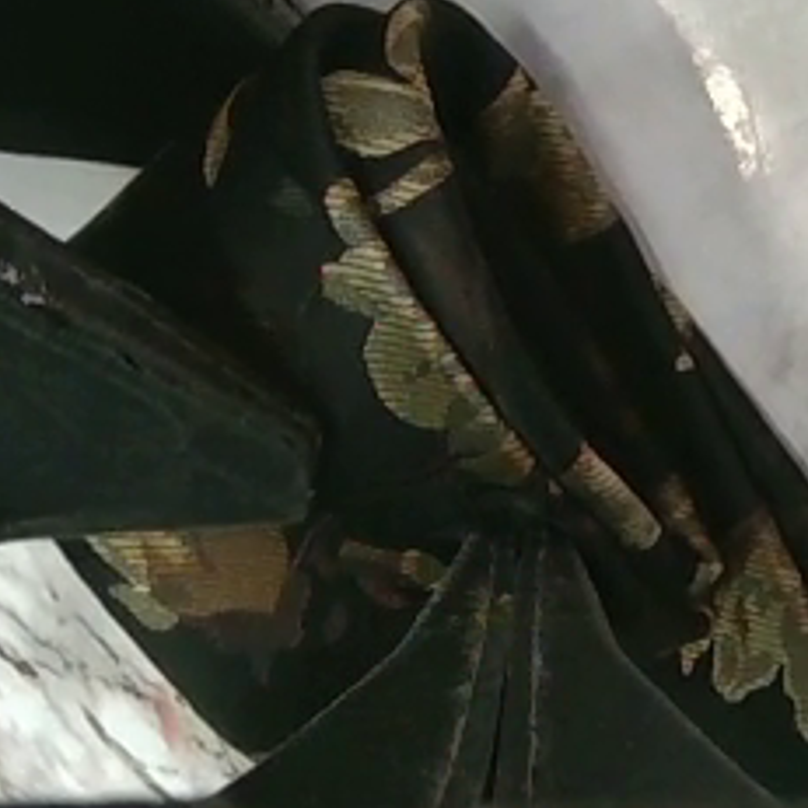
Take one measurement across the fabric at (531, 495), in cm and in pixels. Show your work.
Physical size ≈ 7.2 cm
Edges: (217, 722), (719, 360)
Apparent size = √((719 - 217)² + (722 - 360)²) = 619 px
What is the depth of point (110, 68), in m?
0.15
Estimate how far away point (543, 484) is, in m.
0.14
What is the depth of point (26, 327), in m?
0.11
